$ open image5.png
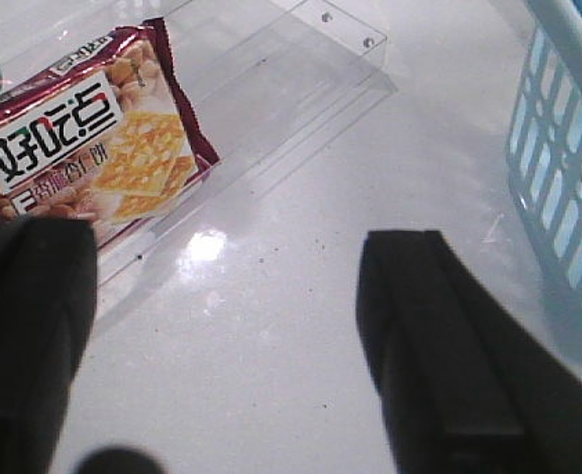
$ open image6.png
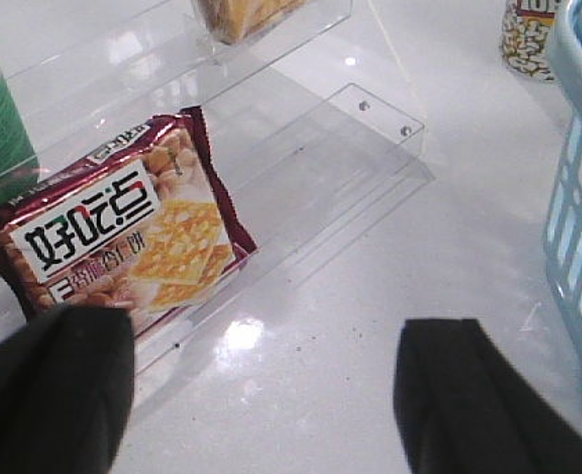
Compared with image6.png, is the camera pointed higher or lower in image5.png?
lower
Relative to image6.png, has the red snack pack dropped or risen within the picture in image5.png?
risen
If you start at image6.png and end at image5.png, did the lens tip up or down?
down
